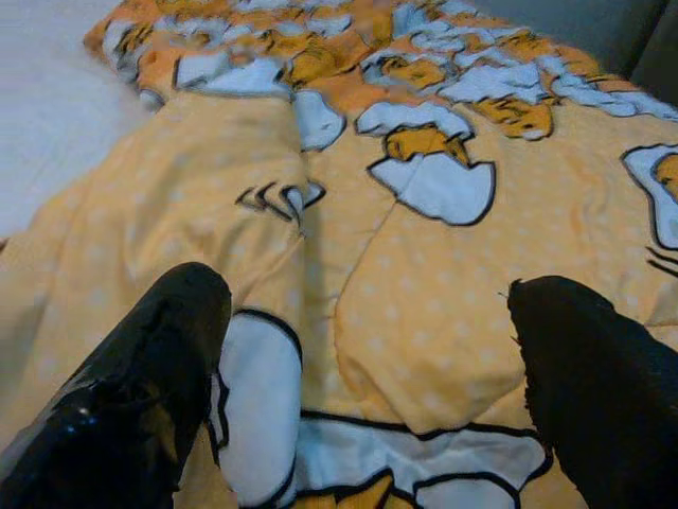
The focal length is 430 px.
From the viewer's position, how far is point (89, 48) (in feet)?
2.228

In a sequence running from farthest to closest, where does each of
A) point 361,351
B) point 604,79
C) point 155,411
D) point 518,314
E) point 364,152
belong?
point 604,79 → point 364,152 → point 361,351 → point 518,314 → point 155,411

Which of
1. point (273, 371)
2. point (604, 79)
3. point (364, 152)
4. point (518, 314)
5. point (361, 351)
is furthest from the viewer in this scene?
point (604, 79)

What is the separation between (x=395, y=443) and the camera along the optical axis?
0.276 meters

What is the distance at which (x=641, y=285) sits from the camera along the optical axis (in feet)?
1.105

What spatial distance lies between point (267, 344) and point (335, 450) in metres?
0.079

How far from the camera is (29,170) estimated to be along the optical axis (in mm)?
418

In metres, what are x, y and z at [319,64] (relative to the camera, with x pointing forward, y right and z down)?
(0.610, -0.027, -0.266)

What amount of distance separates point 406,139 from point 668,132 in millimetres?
338

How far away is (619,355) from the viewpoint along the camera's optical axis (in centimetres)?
6.8

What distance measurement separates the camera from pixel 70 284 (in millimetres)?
255

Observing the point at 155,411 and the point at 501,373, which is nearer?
the point at 155,411

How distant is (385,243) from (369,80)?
0.356m

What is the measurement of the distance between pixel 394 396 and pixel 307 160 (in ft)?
0.802

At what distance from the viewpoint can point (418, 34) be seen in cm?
83.3

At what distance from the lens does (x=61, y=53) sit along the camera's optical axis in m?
0.662

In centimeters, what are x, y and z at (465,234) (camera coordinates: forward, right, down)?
(36.4, 10.8, -1.3)

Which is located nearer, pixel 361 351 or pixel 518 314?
pixel 518 314

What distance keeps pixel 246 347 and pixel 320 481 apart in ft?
0.296

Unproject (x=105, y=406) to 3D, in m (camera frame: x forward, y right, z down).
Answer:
(0.057, -0.031, 0.021)

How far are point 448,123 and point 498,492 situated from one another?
379mm

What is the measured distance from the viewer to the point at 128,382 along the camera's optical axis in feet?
0.199

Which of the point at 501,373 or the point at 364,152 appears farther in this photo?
the point at 364,152
